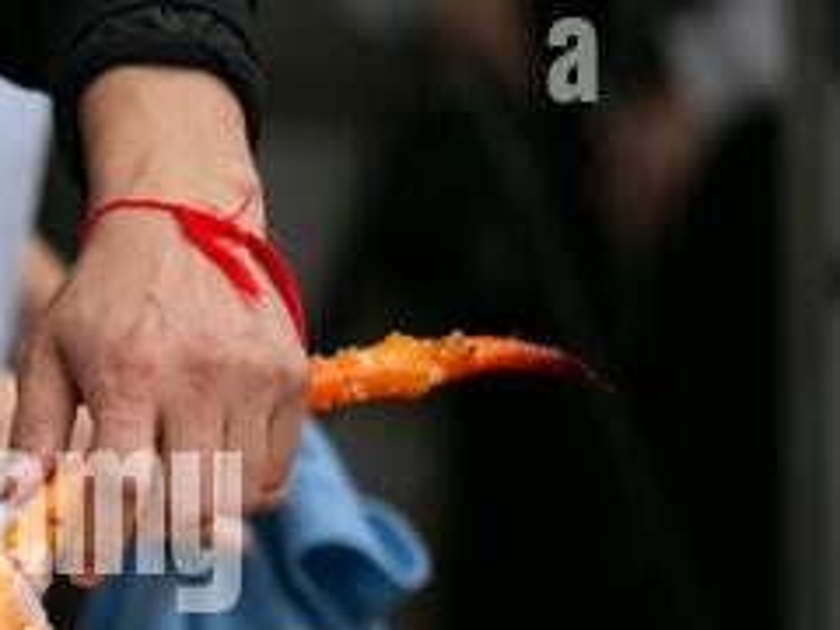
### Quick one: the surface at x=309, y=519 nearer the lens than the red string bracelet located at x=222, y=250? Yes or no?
no

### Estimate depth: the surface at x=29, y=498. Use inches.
approx. 66 inches

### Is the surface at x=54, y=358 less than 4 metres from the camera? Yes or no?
yes

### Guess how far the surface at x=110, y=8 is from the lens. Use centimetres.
approx. 185 centimetres

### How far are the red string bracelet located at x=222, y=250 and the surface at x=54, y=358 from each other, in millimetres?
approx. 77 millimetres

